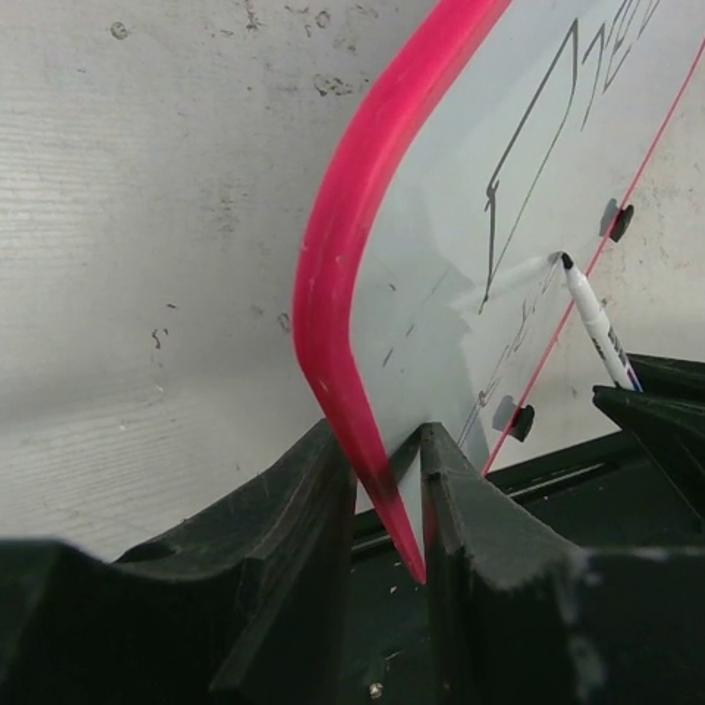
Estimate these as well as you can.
1. Where is the marker left-right relative to the gripper fingers, and how far in m? Roughly is fine.
Something like 0.10 m right.
2. Looking down the gripper's axis, how far ahead of the tips is the marker in m? Roughly is fine.
Around 0.10 m forward.
